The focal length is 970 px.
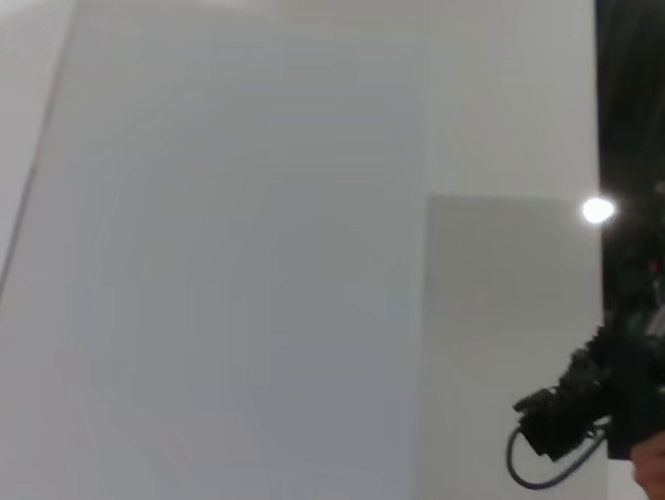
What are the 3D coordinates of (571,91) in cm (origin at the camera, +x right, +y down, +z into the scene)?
(54.2, -35.9, 218.9)

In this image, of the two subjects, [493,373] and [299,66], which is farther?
[493,373]

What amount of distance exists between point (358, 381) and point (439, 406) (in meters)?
1.007

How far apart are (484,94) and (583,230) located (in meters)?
0.410

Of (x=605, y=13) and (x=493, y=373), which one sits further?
(x=605, y=13)

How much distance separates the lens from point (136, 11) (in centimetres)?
107.0

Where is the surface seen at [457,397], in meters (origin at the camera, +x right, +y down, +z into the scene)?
(0.241, 0.284, 1.858)

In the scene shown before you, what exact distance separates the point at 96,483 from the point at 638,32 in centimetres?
395.5

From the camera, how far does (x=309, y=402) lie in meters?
0.863

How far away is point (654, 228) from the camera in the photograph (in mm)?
1334

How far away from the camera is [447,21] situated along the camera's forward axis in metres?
2.338

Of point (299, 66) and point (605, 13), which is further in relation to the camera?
point (605, 13)

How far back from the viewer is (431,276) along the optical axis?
2004 mm

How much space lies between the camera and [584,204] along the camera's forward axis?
2055 mm

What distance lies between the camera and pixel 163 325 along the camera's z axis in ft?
2.927

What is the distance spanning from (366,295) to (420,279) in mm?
55

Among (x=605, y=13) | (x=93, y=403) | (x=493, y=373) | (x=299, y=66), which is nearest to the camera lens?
(x=93, y=403)

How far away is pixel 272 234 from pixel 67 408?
249 mm

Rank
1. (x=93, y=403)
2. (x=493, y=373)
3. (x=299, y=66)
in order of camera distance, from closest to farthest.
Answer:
(x=93, y=403)
(x=299, y=66)
(x=493, y=373)

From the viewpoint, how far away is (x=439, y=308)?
6.440ft

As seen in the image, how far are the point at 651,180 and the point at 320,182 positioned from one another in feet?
13.763

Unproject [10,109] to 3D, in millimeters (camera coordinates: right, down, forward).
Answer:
(-297, -130, 912)

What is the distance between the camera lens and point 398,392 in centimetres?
87.2
